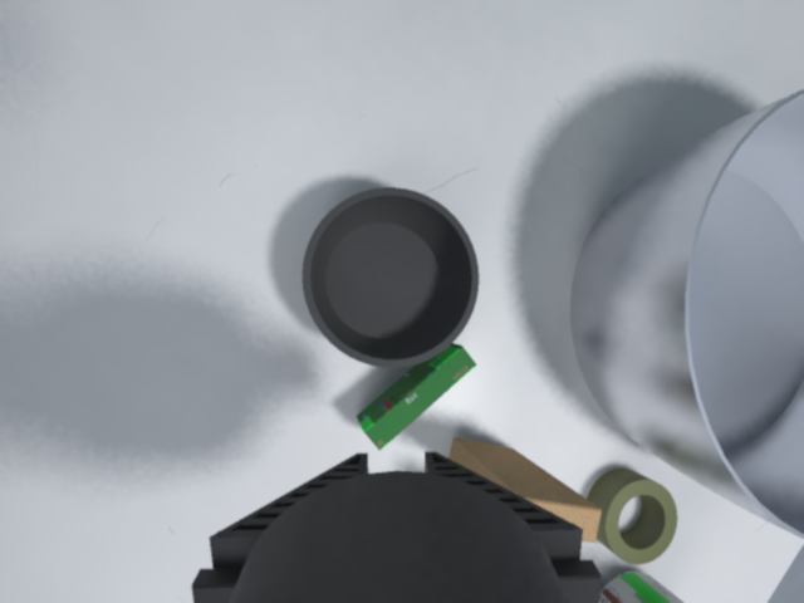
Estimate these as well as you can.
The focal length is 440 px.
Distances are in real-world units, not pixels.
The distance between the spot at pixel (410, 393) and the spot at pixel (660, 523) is 182mm.
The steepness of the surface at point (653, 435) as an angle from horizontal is 84°.
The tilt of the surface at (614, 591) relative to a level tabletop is 90°.
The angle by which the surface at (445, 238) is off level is 74°.
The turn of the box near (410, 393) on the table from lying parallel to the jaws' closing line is 38°.
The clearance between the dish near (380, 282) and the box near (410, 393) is 5mm.
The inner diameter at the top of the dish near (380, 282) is 79mm.
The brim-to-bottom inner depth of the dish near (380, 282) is 27mm.
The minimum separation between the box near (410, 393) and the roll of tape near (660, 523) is 120mm.
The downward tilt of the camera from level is 77°.
